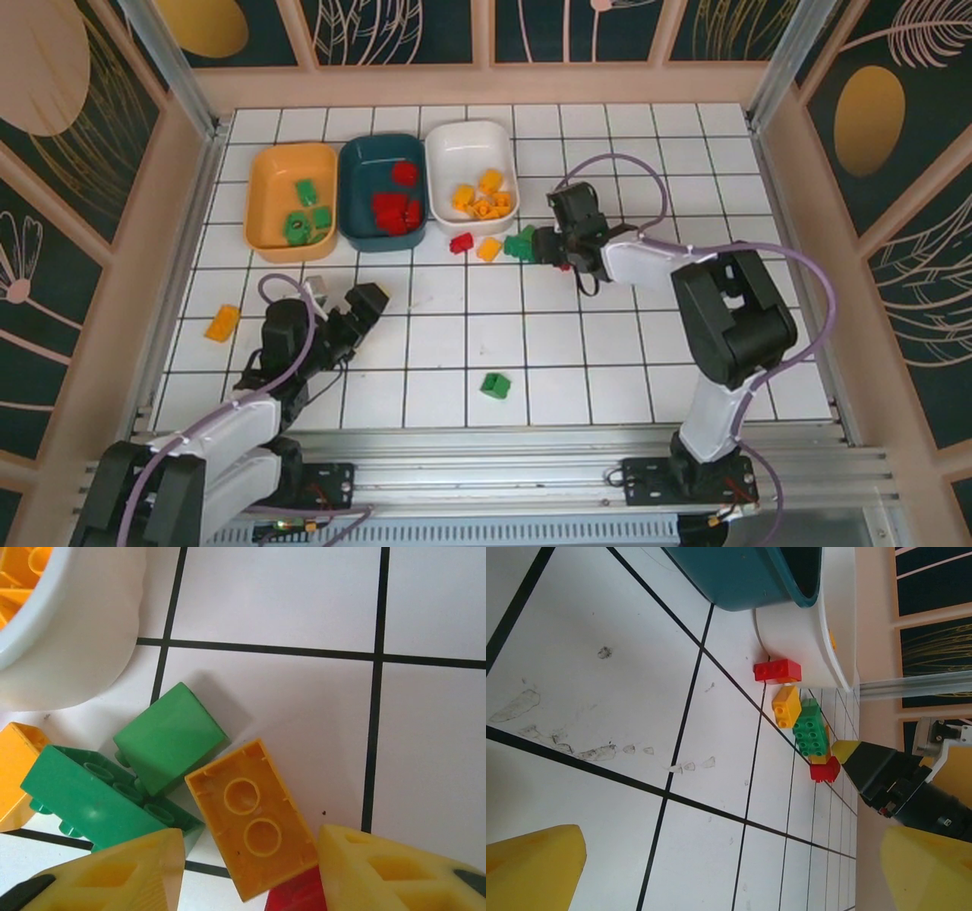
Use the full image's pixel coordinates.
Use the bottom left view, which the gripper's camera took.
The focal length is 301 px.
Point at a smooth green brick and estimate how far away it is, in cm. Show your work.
Location: (171, 737)
Edges: (134, 769), (206, 711)
Span in the image = √((206 − 134)² + (769 − 711)²) = 92 px
Real span ≈ 3.9 cm
Depth = focal length × real span ÷ span in the image = 301 × 3.9 ÷ 92 = 12.8 cm
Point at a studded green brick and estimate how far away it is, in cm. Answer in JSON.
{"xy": [91, 797], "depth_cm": 10.6}
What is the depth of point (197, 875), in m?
0.127
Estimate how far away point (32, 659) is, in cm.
9.2
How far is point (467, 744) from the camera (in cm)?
12.0
